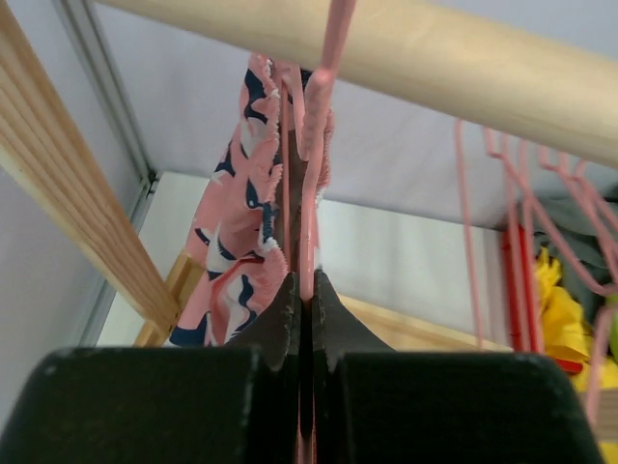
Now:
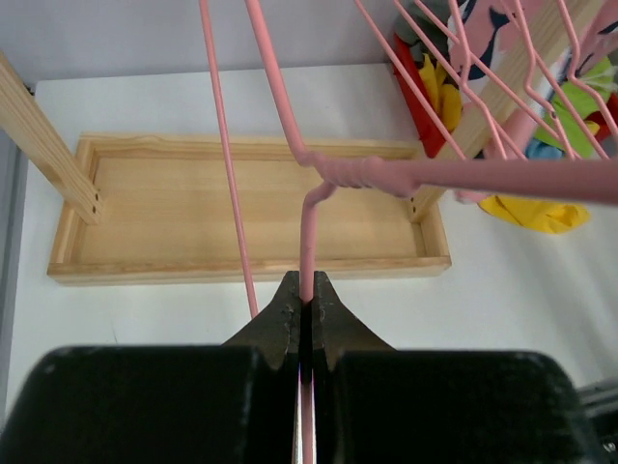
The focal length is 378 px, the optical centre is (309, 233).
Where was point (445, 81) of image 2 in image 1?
[558, 283]
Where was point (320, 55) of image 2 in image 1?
[430, 211]
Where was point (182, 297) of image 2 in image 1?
hidden
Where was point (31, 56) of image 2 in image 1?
[168, 154]
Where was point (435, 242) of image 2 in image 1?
out of view
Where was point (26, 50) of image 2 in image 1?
[166, 150]
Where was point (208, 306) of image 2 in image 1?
out of view
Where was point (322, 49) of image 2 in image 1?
[434, 207]
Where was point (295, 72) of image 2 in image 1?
[401, 221]
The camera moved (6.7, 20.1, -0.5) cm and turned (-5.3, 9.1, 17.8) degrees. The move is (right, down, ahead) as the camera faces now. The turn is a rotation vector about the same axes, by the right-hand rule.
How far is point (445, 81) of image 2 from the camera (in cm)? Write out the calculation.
In image 1: (558, 283)
Lens distortion: small
Corrected for the turn = (558, 283) rotated by (5.3, -9.1, -17.8) degrees = (478, 183)
Disparity in y = 183 − 81 = 102 px
Pixels from centre = 183 − 233 = -50 px
Depth = (focal length × move down − pixels from centre × move ahead) ÷ disparity = (378 × 20.1 − (-50) × (-0.5)) ÷ 102 = (7597.8 − 25) ÷ 102 = 7572.8 ÷ 102 = 74.2 cm
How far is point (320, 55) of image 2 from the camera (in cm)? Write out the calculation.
In image 1: (430, 211)
Lens distortion: small
Corrected for the turn = (430, 211) rotated by (5.3, -9.1, -17.8) degrees = (351, 151)
Disparity in y = 151 − 55 = 96 px
Pixels from centre = 151 − 233 = -82 px
Depth = (focal length × move down − pixels from centre × move ahead) ÷ disparity = (378 × 20.1 − (-82) × (-0.5)) ÷ 96 = (7597.8 − 41) ÷ 96 = 7556.8 ÷ 96 = 78.7 cm
